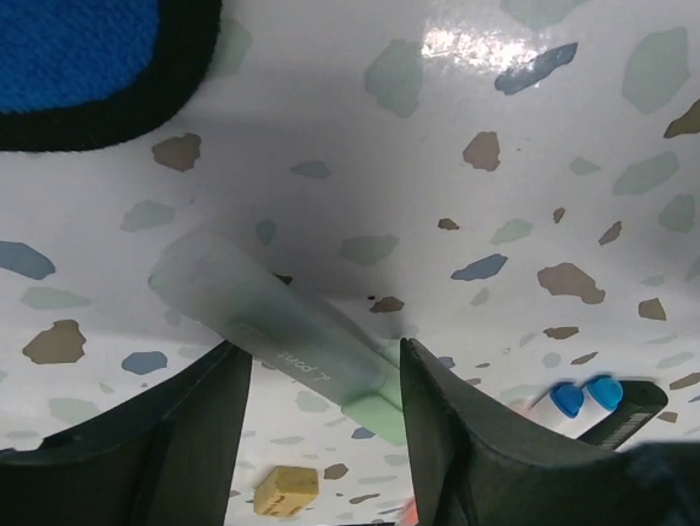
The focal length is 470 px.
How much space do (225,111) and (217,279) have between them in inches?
1.66

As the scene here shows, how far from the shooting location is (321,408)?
184 mm

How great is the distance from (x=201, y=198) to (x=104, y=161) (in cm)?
2.1

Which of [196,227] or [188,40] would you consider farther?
[196,227]

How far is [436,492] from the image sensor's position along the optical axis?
83mm

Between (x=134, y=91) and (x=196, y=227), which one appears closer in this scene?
(x=134, y=91)

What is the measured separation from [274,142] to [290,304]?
46mm

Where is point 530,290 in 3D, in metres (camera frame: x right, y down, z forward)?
(0.056, 0.008, 0.144)

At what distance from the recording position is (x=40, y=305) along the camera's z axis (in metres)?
0.127

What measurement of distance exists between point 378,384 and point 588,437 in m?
0.119

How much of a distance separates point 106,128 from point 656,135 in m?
0.118

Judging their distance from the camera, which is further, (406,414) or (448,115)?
(406,414)

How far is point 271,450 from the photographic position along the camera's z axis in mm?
208

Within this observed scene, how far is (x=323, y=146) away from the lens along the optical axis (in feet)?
0.331

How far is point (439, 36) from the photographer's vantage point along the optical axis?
8.7 centimetres

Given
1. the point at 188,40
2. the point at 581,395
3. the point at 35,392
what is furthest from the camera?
the point at 581,395

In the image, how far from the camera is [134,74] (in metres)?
0.082

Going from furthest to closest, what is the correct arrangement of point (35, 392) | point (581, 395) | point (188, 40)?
1. point (581, 395)
2. point (35, 392)
3. point (188, 40)

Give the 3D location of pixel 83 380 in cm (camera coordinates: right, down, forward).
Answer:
(-8.8, 3.9, 15.4)

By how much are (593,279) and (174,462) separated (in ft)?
0.415

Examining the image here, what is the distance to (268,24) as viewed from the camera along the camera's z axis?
0.082 meters

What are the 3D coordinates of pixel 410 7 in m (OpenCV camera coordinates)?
(0.011, -0.045, 0.083)

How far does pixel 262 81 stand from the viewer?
89 mm
